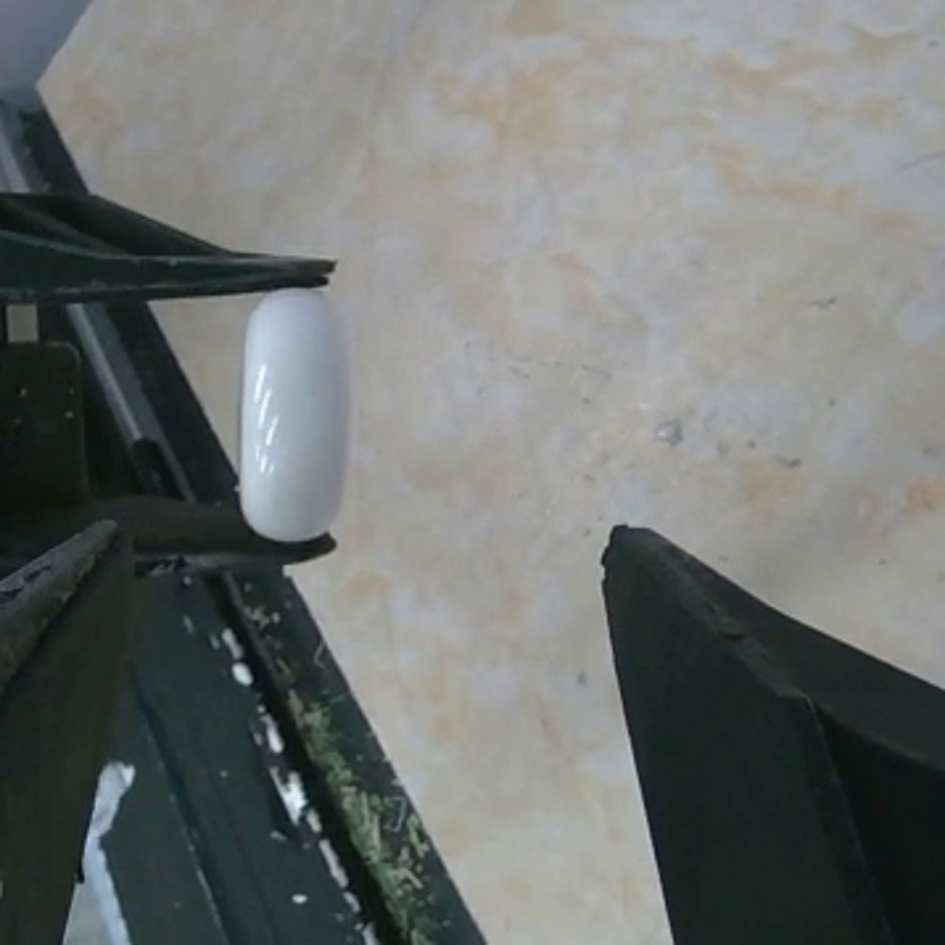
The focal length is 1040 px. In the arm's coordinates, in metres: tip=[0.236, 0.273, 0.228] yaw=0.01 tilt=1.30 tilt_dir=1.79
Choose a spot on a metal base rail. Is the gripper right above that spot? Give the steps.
Metal base rail: at (304, 780)
Spot straight below the gripper: (800, 670)
Error right in the picture ≈ -0.205 m
Error up in the picture ≈ -0.031 m
Picture right, in the arm's axes = (cos(yaw), sin(yaw)) = (cos(0.01), sin(0.01)) = (1.000, 0.010)
Picture up, in the arm's axes = (-sin(yaw), cos(yaw)) = (-0.010, 1.000)
Move = error right * picture right + error up * picture up = -0.205 * (1.000, 0.010) + (-0.031) * (-0.010, 1.000) = (-0.205, -0.033) m
New position = tip + move = (0.236, 0.273) + (-0.205, -0.033) = (0.031, 0.240) m
Length of the move = sqrt((-0.205)^2 + (-0.033)^2) = 0.208 m
Lined up (within 0.02 m)? 0.208 >= 0.02, so no
